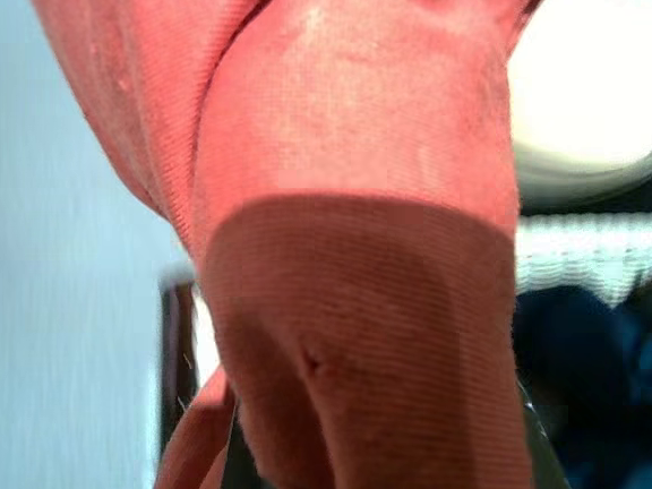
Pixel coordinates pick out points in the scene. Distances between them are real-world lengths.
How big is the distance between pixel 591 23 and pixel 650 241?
138 mm

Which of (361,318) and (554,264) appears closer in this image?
(361,318)

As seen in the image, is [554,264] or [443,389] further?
[554,264]

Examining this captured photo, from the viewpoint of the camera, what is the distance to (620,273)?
0.875 feet

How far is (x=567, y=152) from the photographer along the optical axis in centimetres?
30.9

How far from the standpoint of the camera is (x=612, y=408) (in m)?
0.208

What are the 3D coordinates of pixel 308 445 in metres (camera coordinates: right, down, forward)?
(-0.002, 0.028, 0.061)

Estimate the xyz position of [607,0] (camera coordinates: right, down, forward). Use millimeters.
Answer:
(165, -144, 264)

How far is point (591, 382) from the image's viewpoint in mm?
213

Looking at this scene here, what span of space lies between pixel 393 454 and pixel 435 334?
0.052ft

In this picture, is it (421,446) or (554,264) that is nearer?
(421,446)

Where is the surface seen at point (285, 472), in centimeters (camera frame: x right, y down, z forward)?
(-0.6, 3.2, 6.2)

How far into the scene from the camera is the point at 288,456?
61 mm

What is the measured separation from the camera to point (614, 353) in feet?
0.686

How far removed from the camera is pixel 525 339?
0.757 feet

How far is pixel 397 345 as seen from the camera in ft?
0.186

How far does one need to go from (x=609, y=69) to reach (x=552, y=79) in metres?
0.032

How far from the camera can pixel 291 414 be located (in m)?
0.060

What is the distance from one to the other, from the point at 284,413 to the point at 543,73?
0.317 metres

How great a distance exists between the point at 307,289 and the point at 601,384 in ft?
0.693
